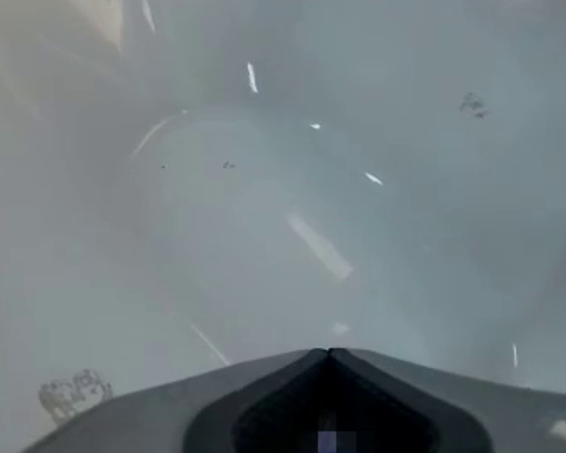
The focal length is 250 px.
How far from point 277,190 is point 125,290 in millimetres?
281

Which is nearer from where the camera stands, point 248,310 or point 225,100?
point 248,310

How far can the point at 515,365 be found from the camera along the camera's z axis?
0.887 ft

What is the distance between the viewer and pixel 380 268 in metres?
0.36

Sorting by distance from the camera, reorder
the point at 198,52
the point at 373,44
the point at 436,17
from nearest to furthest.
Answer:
the point at 436,17 < the point at 373,44 < the point at 198,52

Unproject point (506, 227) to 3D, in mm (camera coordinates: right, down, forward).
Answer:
(340, 0, 292)

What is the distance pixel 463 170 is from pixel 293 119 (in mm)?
320

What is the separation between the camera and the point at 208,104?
1.533ft

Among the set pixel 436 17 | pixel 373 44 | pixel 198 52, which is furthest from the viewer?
pixel 198 52

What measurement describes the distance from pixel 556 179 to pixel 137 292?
63.2cm

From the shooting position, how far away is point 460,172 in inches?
12.85

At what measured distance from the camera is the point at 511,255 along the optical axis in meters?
0.29

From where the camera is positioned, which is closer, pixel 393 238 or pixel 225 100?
pixel 393 238

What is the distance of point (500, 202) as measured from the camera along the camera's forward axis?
294 millimetres

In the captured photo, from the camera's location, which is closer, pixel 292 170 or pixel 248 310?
pixel 248 310

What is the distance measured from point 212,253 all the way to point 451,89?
17.41 inches

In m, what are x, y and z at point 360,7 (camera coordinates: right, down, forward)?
(0.118, -0.383, 0.341)

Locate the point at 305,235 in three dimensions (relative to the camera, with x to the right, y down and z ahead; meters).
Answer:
(0.034, 0.014, 0.388)

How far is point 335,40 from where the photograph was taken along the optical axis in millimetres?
390

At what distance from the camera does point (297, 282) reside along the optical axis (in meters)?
0.36

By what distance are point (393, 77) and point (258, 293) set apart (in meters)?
0.41

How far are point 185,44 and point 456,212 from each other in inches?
22.25

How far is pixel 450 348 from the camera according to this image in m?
0.31
